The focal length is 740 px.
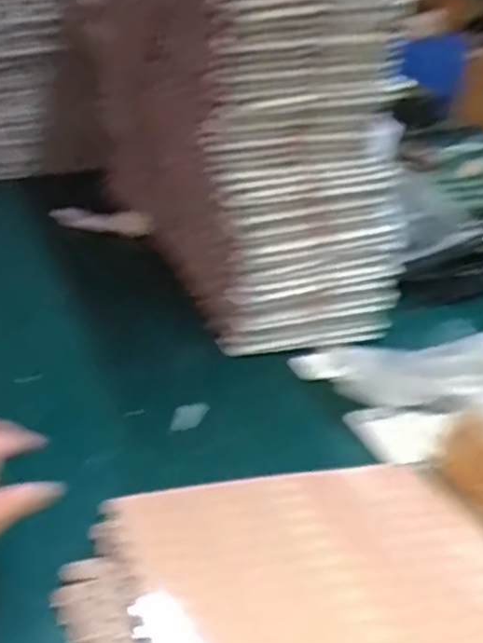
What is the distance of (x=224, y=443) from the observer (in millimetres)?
729

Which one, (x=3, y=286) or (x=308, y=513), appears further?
(x=3, y=286)

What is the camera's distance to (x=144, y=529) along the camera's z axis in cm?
55.6

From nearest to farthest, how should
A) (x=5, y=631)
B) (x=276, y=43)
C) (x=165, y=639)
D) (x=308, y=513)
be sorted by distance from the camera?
1. (x=165, y=639)
2. (x=5, y=631)
3. (x=308, y=513)
4. (x=276, y=43)

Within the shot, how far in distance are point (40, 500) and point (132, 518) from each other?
0.278ft

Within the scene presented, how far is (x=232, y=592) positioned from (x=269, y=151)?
448 mm

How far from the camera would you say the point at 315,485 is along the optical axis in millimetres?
637

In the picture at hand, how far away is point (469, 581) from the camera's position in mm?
571

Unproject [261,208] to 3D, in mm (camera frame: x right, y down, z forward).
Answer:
(21, -121, 797)

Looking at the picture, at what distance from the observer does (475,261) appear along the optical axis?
105.0 cm

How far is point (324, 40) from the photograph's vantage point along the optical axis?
0.73 meters

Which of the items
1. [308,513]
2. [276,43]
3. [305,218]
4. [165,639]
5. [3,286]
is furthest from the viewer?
[3,286]

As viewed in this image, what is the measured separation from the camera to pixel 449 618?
530 millimetres

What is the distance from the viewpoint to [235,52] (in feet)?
2.35

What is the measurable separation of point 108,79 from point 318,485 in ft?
2.95

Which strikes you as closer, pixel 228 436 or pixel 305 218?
pixel 228 436

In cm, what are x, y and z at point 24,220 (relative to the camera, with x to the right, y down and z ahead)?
(-42.6, -19.9, 144.8)

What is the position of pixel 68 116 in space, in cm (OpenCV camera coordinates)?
(-31.9, -37.7, 136.1)

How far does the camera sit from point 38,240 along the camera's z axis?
4.942ft

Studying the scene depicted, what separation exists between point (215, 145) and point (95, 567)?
0.43 meters

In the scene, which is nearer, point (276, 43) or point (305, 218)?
point (276, 43)

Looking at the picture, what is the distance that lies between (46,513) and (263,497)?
178 millimetres

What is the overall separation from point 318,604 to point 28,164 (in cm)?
105.2
